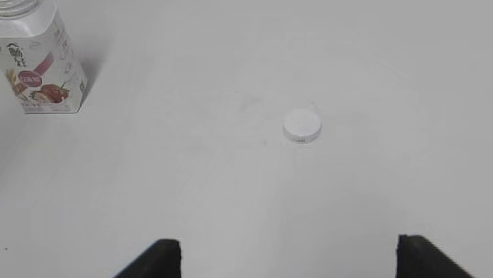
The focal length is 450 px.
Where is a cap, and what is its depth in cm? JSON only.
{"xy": [301, 126], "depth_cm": 45.6}
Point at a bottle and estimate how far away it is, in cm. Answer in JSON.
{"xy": [39, 61], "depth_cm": 40.0}
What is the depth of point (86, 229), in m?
0.382
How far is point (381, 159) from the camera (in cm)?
44.0
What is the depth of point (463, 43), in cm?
55.1
